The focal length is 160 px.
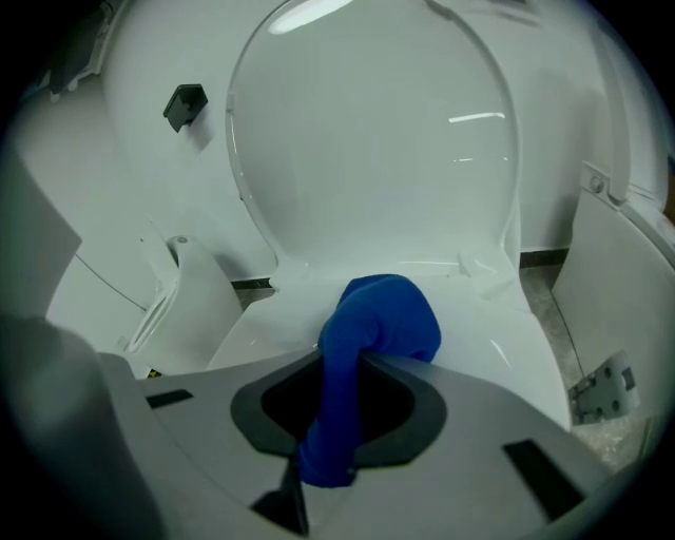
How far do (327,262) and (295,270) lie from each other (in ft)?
0.171

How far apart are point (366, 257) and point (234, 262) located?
1.046 meters

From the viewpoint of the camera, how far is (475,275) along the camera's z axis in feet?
0.431

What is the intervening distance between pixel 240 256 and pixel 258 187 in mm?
849

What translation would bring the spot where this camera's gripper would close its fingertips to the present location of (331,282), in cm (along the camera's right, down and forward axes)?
(-0.4, -3.9, 8.7)

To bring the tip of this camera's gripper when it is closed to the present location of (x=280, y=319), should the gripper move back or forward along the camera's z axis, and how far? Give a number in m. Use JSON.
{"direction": "forward", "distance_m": 0.074}

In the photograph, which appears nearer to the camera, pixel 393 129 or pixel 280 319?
pixel 393 129

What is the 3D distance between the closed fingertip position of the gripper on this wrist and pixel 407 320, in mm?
59

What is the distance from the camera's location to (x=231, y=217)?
0.690 metres

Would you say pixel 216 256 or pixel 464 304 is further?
pixel 216 256

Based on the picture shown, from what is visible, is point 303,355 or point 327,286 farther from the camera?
point 327,286

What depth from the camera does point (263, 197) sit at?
0.688ft

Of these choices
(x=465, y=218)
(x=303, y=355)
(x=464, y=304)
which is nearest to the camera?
(x=303, y=355)

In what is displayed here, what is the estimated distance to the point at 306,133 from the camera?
0.146 metres

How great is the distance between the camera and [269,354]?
6.46 inches

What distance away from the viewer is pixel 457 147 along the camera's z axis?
0.347 ft

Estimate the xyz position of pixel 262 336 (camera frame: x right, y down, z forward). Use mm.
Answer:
(-95, 81, 173)

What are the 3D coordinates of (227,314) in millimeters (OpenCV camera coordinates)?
(-616, 242, 741)

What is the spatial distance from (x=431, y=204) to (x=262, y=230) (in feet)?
0.789

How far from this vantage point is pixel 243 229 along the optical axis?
0.728 metres

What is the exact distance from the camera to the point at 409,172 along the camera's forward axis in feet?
0.448

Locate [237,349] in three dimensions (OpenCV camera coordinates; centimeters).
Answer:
(-12.7, 9.8, 16.5)

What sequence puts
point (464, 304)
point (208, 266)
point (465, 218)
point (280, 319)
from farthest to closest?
point (208, 266)
point (280, 319)
point (465, 218)
point (464, 304)

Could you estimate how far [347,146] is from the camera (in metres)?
0.142

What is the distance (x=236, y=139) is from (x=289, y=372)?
297mm

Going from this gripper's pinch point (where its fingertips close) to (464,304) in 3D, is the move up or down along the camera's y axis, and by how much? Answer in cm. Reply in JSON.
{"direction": "up", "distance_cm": 2.3}

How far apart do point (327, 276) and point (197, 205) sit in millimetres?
984
